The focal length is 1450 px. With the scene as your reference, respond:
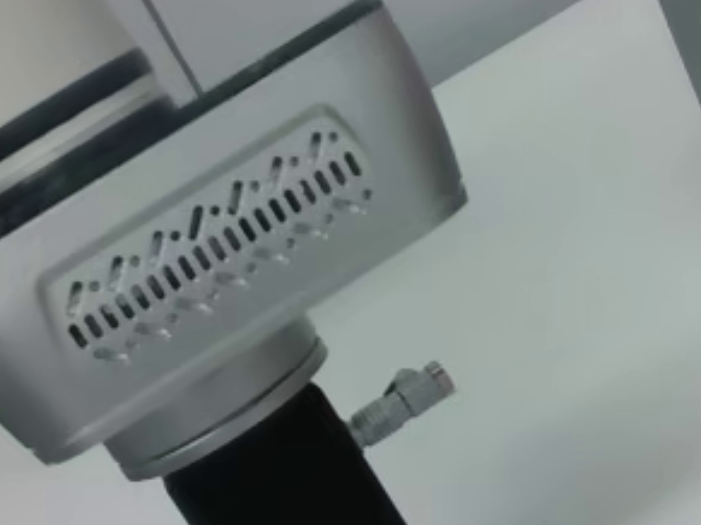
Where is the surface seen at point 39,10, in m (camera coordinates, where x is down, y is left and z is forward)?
(-0.055, 0.068, 0.320)

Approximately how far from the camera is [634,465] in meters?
0.480

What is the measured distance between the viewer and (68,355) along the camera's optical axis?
11.93 inches

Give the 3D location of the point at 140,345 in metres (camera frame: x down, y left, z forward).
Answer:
(0.017, 0.044, 0.306)

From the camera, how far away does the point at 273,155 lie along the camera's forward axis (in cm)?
30.3

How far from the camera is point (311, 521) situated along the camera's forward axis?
33.5 centimetres

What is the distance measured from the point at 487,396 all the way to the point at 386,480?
0.164 feet

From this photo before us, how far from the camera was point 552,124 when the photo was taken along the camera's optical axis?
2.258 ft

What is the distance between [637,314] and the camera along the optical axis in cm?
54.3

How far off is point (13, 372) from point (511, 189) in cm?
38.4

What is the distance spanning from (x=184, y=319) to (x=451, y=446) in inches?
9.52

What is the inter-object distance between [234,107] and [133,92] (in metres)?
0.034

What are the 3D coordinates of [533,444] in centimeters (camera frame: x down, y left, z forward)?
(6.4, -6.5, 51.2)

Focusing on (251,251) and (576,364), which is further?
(576,364)

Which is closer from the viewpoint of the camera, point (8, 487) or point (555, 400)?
point (555, 400)

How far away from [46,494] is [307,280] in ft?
1.167

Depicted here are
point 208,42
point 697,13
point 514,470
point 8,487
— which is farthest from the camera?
point 208,42

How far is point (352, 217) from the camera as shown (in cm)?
30.9

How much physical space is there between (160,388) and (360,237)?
0.054m

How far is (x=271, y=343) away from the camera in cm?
32.1

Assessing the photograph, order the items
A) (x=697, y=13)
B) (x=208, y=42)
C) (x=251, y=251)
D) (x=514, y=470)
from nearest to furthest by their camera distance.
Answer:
(x=251, y=251)
(x=697, y=13)
(x=514, y=470)
(x=208, y=42)

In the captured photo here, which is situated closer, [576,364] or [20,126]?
[20,126]

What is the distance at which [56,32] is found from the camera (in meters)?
0.321
